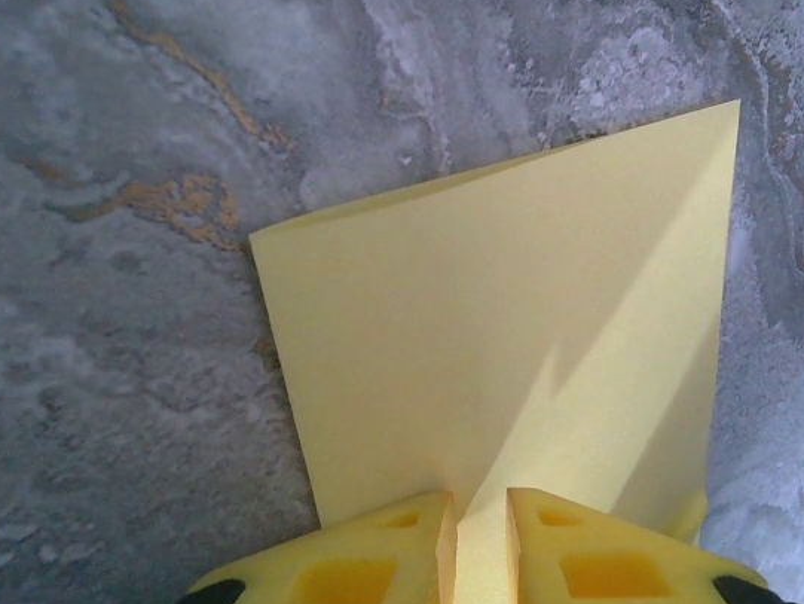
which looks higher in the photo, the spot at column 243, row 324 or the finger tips The spot at column 243, row 324.
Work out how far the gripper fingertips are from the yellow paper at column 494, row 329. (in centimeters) 3 cm.
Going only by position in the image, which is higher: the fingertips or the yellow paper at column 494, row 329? The yellow paper at column 494, row 329.
